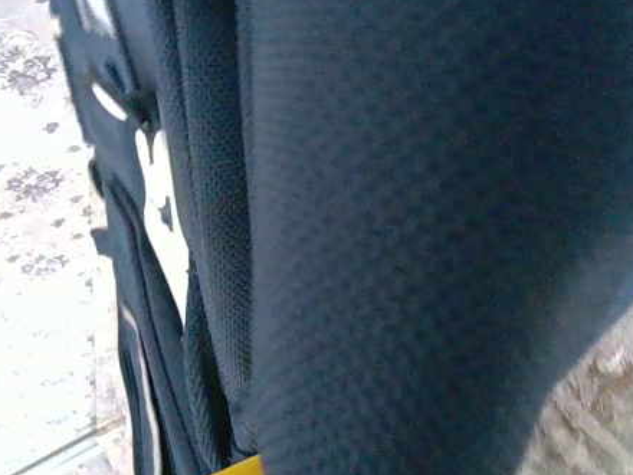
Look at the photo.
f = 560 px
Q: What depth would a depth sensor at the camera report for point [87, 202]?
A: I'd estimate 567 mm.
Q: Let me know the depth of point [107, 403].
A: 740 mm from the camera.
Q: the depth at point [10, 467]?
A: It's 830 mm away.
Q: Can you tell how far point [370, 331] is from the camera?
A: Approximately 55 mm.
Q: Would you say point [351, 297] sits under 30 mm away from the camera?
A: No
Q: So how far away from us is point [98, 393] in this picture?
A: It's 762 mm away.
